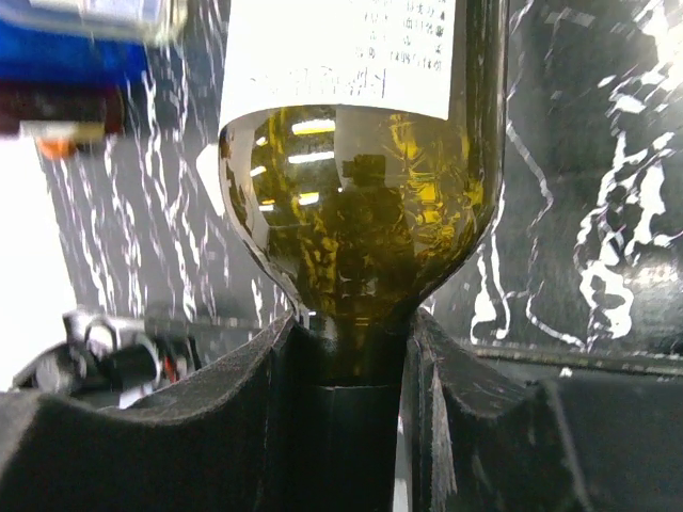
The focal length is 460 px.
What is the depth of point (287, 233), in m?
0.099
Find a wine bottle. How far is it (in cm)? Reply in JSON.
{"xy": [364, 88], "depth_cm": 9.1}
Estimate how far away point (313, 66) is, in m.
0.091
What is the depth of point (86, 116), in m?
0.510
